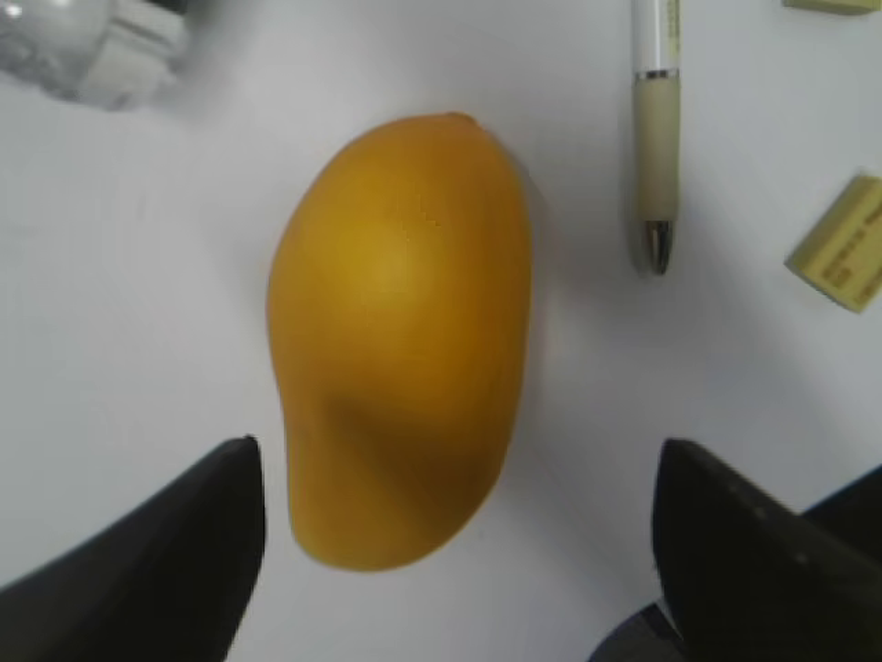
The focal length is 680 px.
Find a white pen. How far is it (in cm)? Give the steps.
Pixel: (656, 179)
Opposite edges: (636, 137), (679, 136)
Size in pixels = sqrt((679 - 636)^2 + (137 - 136)^2) = 43 px
True size ≈ 1.2 cm
Distance from the camera = focal length * true size / size in pixels = 680 * 1.2 / 43 = 19.0 cm
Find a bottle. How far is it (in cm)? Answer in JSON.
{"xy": [105, 54], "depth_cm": 15.3}
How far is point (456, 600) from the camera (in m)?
0.230
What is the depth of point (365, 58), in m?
0.192
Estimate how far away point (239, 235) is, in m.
0.203
